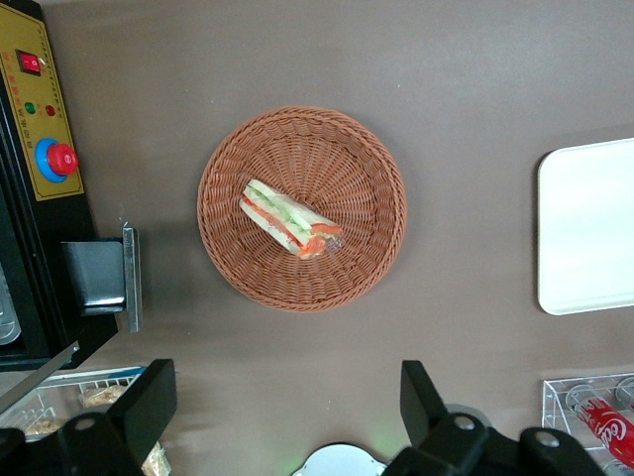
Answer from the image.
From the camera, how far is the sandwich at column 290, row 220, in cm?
Somewhere near 48.8 centimeters.

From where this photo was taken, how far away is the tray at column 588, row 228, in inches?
Roughly 23.1 inches from the viewpoint.

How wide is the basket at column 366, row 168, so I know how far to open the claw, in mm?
About 291 millimeters across.

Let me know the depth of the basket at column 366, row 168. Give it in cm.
55.1 centimeters, roughly.

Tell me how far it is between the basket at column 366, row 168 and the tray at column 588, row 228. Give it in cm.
About 36.0 centimeters apart.

